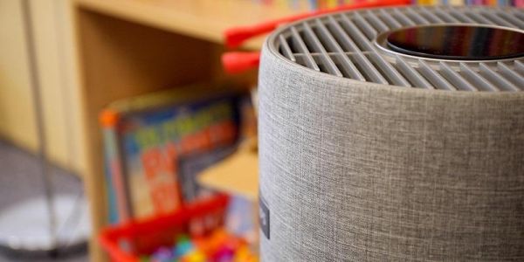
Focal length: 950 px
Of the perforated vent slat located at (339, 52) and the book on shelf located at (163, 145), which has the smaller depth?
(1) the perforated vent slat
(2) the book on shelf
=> 1
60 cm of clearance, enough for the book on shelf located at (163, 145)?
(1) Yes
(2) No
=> 1
